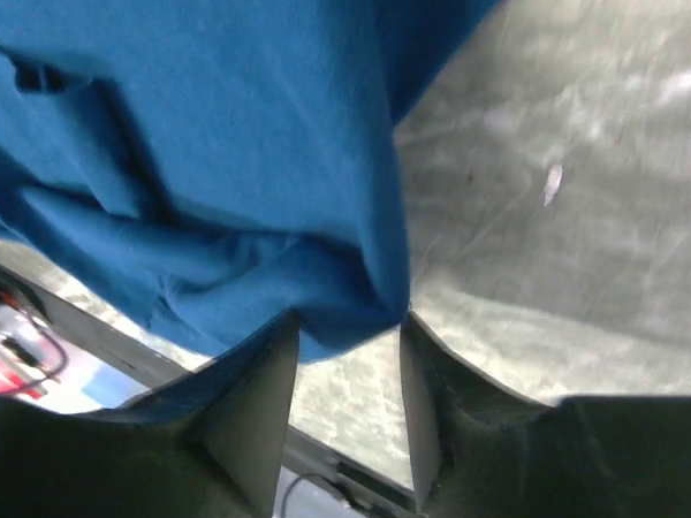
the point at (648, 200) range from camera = 10.1 cm
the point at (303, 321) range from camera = 15.7 cm
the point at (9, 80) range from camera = 19.8 cm
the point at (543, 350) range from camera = 15.3 cm
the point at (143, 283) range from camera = 23.1 cm
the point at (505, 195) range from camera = 12.1 cm
